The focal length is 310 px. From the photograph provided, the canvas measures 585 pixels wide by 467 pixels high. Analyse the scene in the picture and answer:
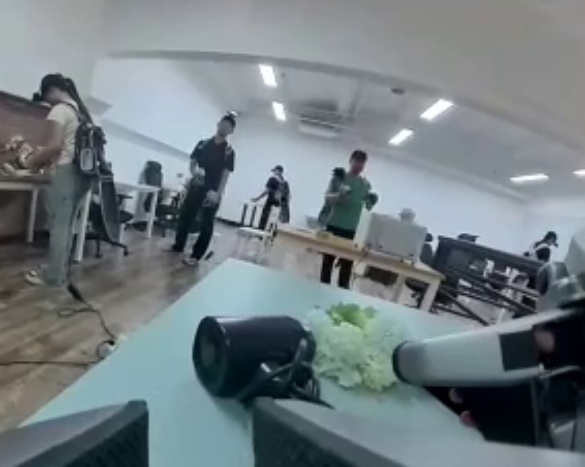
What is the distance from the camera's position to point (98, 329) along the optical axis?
147.0cm

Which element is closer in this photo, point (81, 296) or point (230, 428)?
point (230, 428)

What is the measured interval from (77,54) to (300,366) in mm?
3484

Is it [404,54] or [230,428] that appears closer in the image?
[230,428]

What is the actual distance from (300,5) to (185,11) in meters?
1.067

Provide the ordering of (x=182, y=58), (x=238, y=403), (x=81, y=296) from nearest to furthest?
1. (x=238, y=403)
2. (x=81, y=296)
3. (x=182, y=58)

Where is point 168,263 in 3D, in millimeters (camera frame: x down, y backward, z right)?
(317, -3120, -1304)

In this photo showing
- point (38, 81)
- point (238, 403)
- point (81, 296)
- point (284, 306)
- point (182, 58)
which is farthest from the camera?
point (182, 58)

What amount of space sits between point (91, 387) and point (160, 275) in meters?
2.673

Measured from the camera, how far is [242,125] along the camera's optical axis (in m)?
6.318

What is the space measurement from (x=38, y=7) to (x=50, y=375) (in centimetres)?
292.0

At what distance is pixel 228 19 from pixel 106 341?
2806 mm

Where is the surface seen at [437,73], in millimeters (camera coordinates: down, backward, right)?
(-1287, -2463, 1230)

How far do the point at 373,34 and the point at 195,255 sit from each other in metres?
2.805

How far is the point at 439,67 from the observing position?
96.77 inches

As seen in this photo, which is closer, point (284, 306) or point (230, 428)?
point (230, 428)

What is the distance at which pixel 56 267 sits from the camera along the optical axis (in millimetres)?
1695

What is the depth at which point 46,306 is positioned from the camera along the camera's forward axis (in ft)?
4.782

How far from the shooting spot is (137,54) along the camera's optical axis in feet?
8.676

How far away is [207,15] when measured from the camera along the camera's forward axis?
8.207ft

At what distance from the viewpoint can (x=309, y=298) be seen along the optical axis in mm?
697

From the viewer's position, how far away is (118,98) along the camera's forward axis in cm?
323.8

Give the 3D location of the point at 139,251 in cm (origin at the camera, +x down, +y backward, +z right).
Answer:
(18.9, -320.5, -170.1)
